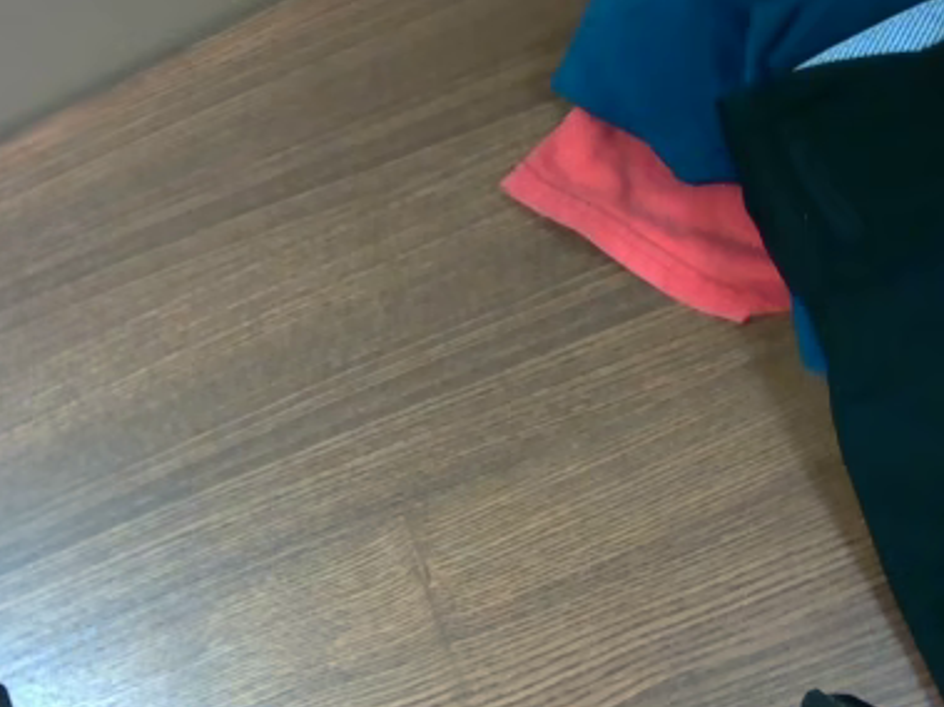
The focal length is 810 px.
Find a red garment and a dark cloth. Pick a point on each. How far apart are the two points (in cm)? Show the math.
Red garment: pixel (594, 182), depth ≈ 36.3 cm
Dark cloth: pixel (671, 46), depth ≈ 33.8 cm
Offset in the image plane ≈ 5.8 cm
Depth offset = 36.3 − 33.8 = 2.5 cm
Distance = √(offset in the image plane² + depth offset²) = √(5.8² + 2.5²) = 6.3 cm
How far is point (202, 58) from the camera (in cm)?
42.5
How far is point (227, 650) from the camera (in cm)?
33.5
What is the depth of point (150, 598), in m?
0.348
